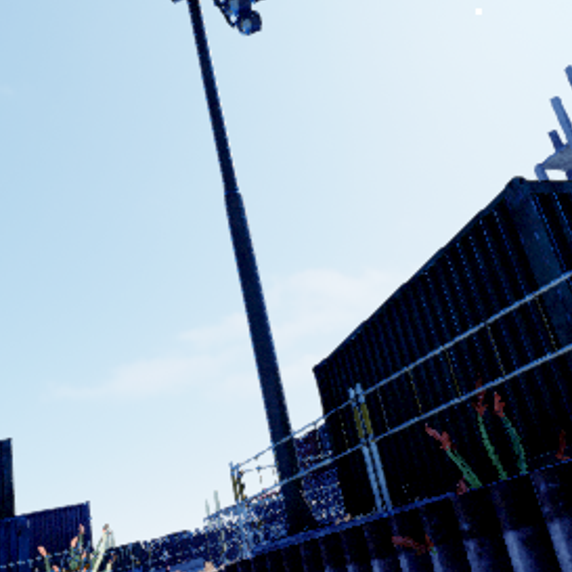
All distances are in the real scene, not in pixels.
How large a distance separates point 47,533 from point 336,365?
1251 inches

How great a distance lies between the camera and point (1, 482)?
21646 millimetres

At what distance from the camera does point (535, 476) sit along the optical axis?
193 inches

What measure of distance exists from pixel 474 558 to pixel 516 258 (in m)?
2.72

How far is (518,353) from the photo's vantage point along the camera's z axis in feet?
21.2

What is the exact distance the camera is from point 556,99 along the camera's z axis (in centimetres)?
5148

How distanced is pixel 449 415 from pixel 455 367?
0.59m

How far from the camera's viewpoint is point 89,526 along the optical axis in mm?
38486

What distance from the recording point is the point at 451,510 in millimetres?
5964

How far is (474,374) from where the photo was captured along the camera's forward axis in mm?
7163

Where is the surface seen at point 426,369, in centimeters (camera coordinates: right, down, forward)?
(178, 100, 813)

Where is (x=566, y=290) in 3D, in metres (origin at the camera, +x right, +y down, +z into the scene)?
(2.59, 0.03, 5.84)

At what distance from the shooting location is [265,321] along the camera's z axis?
433 inches

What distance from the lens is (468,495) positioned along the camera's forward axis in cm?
564

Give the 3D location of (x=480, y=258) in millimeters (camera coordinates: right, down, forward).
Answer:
(2098, -300, 6863)

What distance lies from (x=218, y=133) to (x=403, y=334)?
5729 millimetres
